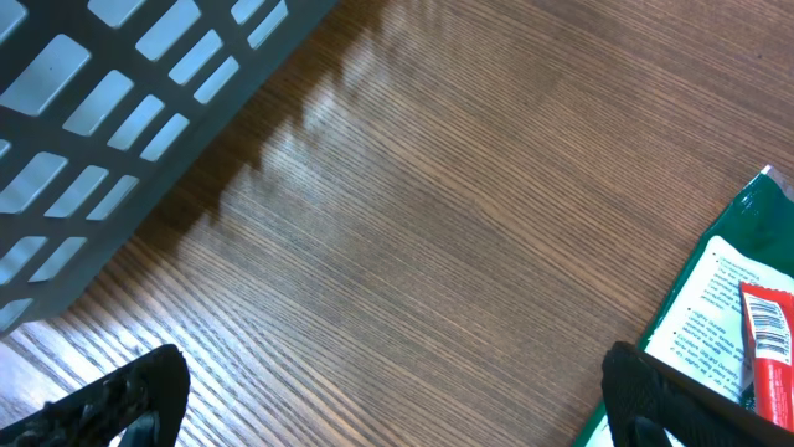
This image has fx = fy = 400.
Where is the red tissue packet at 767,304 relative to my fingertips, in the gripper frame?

Right by 186 millimeters, down by 52 millimeters, forward by 92 millimeters.

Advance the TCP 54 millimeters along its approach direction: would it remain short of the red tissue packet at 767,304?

Yes.

